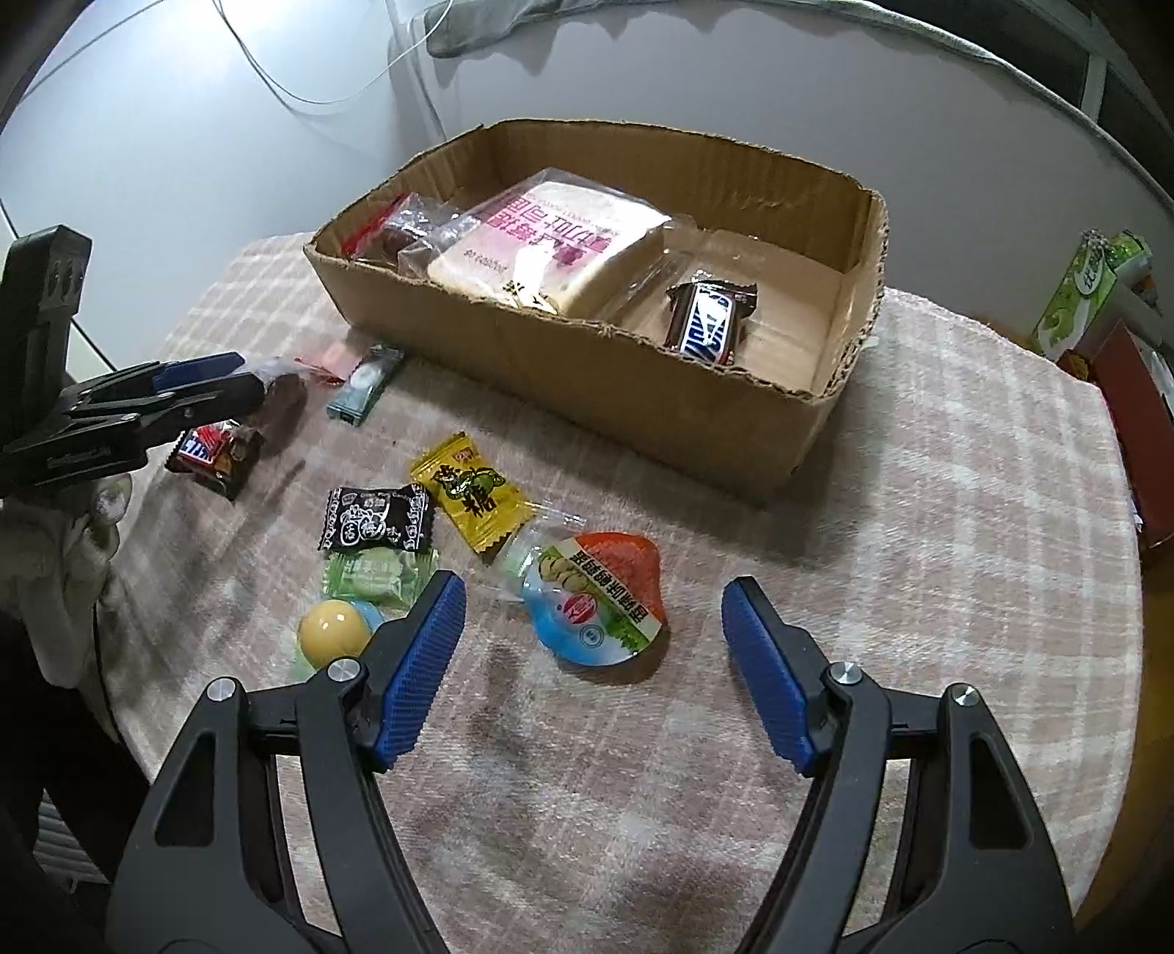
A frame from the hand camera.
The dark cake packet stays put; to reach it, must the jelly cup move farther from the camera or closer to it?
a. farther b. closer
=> a
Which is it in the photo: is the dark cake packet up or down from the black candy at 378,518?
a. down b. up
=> b
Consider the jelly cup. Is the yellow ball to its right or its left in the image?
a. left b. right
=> a
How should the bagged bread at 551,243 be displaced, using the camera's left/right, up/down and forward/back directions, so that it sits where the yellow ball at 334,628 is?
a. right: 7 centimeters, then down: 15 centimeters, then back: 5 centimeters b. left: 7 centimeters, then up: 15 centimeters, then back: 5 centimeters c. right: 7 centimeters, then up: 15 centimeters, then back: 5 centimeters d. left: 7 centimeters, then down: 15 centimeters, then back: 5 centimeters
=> d
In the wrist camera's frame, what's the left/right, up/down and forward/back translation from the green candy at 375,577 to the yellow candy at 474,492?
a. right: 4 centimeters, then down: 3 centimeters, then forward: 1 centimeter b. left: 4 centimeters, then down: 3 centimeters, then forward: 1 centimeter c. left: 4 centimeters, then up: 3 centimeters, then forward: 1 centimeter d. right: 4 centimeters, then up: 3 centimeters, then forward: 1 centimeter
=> d
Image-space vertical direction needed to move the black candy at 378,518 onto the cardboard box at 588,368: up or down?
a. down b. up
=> b
